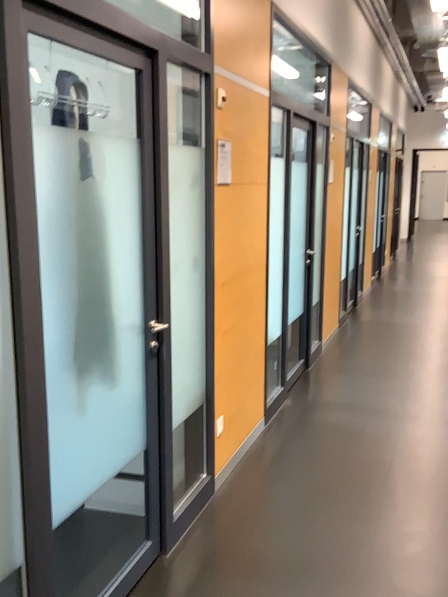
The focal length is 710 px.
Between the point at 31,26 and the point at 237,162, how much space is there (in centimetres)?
194

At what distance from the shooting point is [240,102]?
12.3 feet

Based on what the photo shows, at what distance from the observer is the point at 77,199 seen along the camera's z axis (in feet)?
7.79

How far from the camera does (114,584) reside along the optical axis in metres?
2.73

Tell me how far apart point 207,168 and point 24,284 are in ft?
5.42

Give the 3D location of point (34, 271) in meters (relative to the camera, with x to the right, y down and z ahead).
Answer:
(-0.52, -0.07, 1.95)

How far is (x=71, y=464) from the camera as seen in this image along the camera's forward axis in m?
2.30

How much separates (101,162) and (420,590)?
2.05 m

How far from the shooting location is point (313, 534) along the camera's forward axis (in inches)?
126

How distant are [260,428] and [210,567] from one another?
1.52 metres

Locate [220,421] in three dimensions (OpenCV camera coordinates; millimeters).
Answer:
(-18, 668, 3814)

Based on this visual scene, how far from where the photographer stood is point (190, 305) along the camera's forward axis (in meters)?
3.31

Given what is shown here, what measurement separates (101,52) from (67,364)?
3.31ft

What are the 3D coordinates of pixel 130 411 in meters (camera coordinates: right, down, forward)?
(-0.36, 0.44, 2.76)

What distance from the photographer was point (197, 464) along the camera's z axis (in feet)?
11.8

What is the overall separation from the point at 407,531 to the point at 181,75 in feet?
7.64

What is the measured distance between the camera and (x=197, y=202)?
335cm

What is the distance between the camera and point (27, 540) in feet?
6.58
